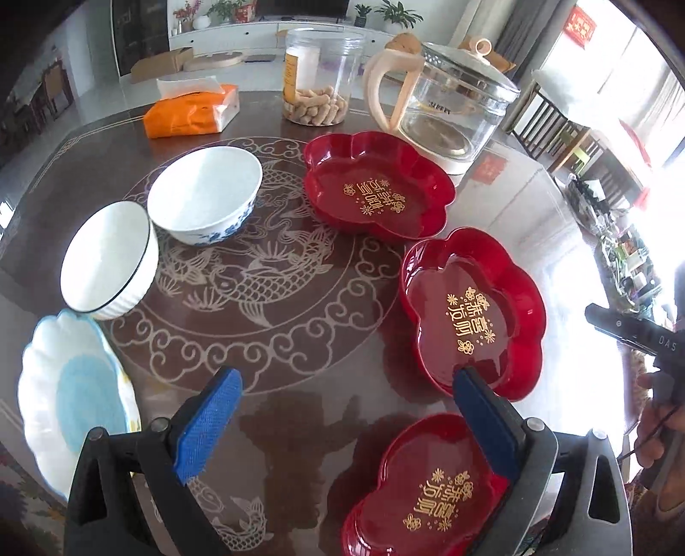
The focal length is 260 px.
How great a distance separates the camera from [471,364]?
23.0cm

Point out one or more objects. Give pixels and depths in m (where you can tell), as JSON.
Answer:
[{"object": "blue-patterned white bowl", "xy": [205, 192], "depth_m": 0.234}, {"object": "scalloped blue-centred bowl", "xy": [72, 397]}, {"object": "clear snack jar", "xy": [321, 77]}, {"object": "black-rimmed white bowl", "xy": [107, 261]}, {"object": "glass kettle", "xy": [445, 111]}, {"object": "orange tissue pack", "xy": [192, 111], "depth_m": 0.271}]

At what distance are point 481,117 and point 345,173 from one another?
218 mm

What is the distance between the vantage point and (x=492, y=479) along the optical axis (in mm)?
180

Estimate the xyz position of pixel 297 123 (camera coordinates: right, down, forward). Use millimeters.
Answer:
(-75, -264, 341)

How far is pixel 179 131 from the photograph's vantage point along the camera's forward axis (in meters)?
0.29

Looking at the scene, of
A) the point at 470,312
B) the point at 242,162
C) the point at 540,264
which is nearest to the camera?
the point at 242,162

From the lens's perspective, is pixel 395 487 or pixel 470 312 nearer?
pixel 395 487

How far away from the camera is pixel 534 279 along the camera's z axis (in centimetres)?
30.7

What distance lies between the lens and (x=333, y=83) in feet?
0.95

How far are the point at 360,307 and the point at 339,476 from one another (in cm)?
15.1

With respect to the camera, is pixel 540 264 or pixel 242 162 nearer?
pixel 242 162

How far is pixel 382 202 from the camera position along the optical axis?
0.29 meters

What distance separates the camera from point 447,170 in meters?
0.35

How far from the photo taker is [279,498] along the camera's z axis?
0.524ft

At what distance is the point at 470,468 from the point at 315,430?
0.15 meters

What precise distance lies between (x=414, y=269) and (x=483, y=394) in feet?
0.59

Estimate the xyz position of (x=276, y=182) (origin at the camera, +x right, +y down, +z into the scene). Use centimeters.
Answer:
(-8.3, -13.2, 28.5)
